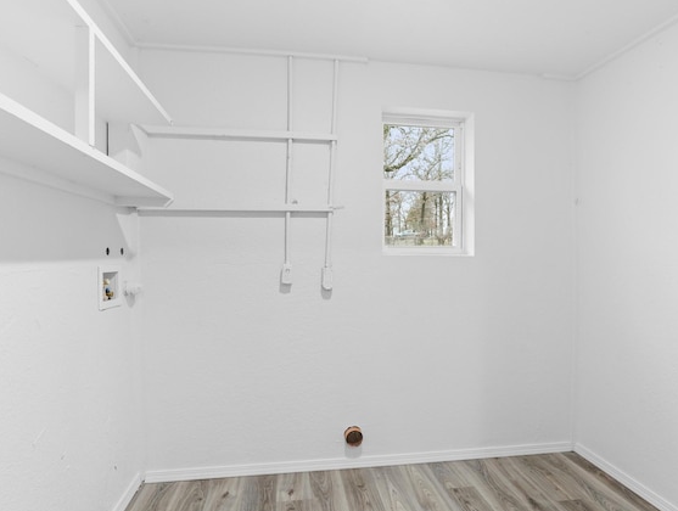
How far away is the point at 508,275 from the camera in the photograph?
98.7 inches

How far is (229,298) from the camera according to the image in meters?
2.29

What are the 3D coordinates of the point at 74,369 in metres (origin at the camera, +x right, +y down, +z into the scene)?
(-0.96, 0.42, 1.60)

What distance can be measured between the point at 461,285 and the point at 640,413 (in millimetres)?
1064

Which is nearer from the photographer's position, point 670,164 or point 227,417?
point 670,164

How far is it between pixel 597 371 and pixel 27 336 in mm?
2644

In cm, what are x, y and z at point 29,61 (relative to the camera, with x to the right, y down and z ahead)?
(-95, -60, 135)

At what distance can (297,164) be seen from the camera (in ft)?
7.67

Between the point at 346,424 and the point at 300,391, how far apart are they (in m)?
0.32

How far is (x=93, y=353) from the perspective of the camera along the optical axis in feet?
5.72

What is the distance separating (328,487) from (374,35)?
2.27m

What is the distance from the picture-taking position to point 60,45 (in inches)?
49.8

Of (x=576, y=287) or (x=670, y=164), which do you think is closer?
(x=670, y=164)

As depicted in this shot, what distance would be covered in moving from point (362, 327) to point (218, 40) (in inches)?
65.8

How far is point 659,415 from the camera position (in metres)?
1.98

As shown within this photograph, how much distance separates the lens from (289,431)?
2.33 metres

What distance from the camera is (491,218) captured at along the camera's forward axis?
2.49 meters

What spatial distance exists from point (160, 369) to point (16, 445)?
1001 mm

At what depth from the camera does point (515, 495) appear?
6.81 feet

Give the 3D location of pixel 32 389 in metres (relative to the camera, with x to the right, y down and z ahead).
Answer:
(-0.93, 0.41, 1.34)
